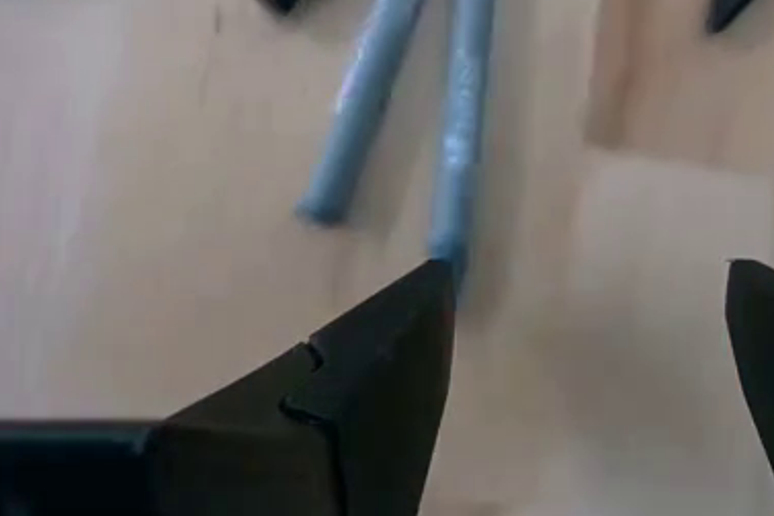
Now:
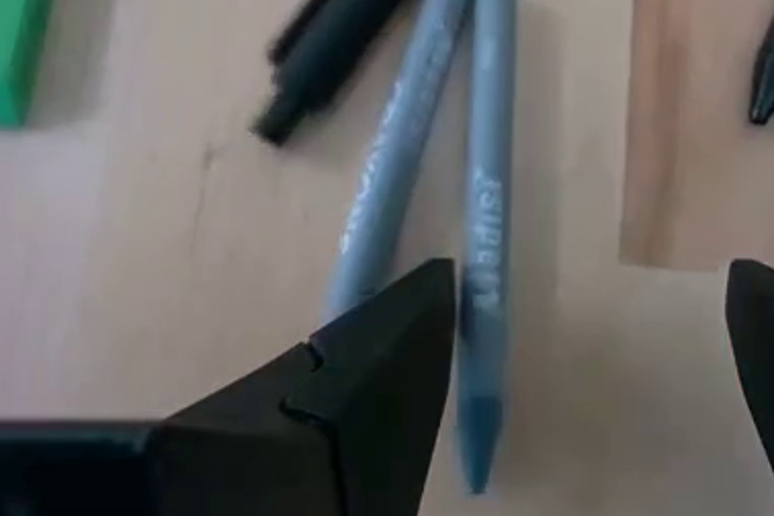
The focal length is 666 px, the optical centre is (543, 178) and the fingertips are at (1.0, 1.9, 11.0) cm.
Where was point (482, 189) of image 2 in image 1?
[463, 66]
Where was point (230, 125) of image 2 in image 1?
out of view
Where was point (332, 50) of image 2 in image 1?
out of view
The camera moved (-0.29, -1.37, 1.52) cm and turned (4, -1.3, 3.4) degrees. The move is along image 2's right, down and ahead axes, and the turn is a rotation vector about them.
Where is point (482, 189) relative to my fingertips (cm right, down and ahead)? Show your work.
In image 1: (463, 66)
Lens distortion: small
With the camera's turn undone = (463, 66) rotated by (-4, 1.3, -3.4) degrees = (474, 118)
Disparity in y = 118 − 189 = -71 px
Pixels from centre = 118 − 178 = -60 px
Depth = (focal length × move down − pixels from centre × move ahead) ÷ disparity = (666 × (-1.37) − (-60) × 1.52) ÷ (-71) = (-912.42 − (-91.2)) ÷ (-71) = -821.22 ÷ (-71) = 11.6 cm
Right of the camera = (x − centre x) × depth ÷ focal length = (482 − 543) × 11.6 ÷ 666 = -1.1 cm
Down from the camera = (y − centre y) × depth ÷ focal length = (189 − 178) × 11.6 ÷ 666 = 0.2 cm
From the fingertips = (right, down, depth) − fingertips = (-1.1, 0.2, 11.6) − (1.0, 1.9, 11.0) = (-2.1, -1.7, 0.6) cm
Between the fingers? maybe
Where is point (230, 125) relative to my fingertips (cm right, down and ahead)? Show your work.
In image 1: out of view, so can't triangulate
Depth by eye ≈ 11.6 cm
Right of the camera = (x − centre x) × depth ÷ focal length = (230 − 543) × 11.6 ÷ 666 = -5.5 cm
Down from the camera = (y − centre y) × depth ÷ focal length = (125 − 178) × 11.6 ÷ 666 = -0.9 cm
From the fingertips = (right, down, depth) − fingertips = (-5.5, -0.9, 11.6) − (1.0, 1.9, 11.0) = (-6.5, -2.8, 0.6) cm
Between the fingers? no
